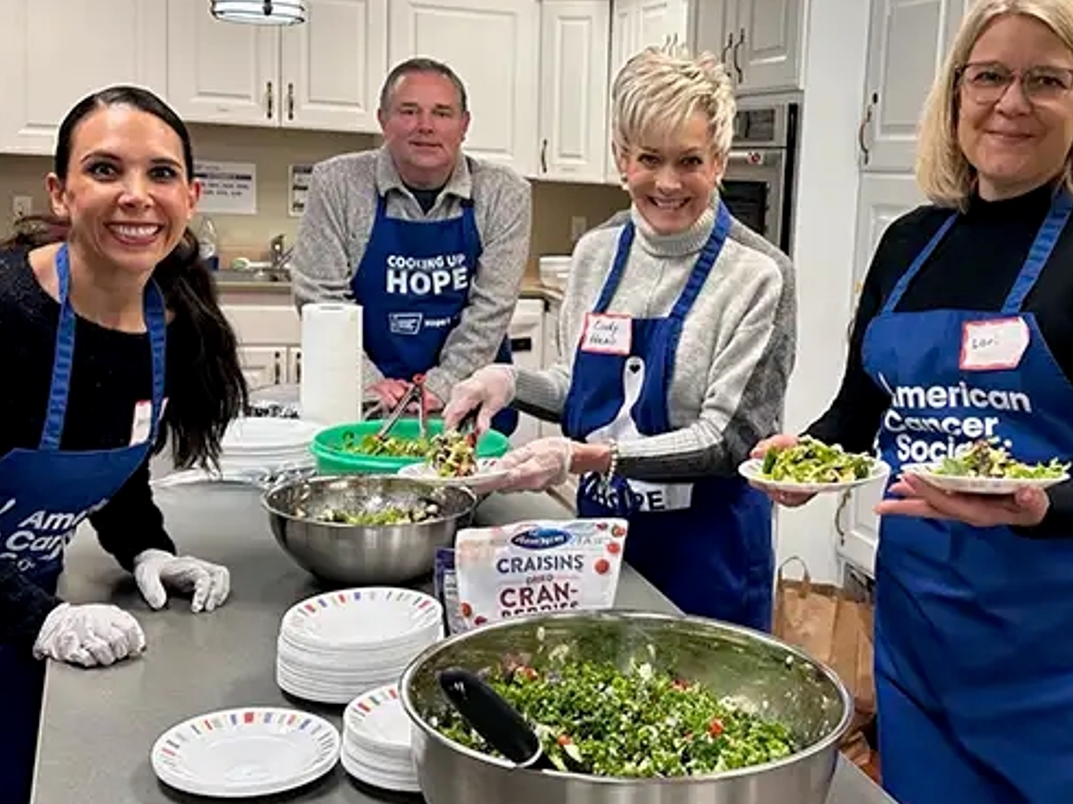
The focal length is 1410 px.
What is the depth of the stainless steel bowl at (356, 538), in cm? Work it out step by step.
Edges: (263, 504), (476, 504)
Real span ≈ 28.8 cm
Span in the image = 476 − 263 = 213 px
Distance from the camera = focal length × real span / span in the image = 1410 × 28.8 / 213 = 190.6 cm
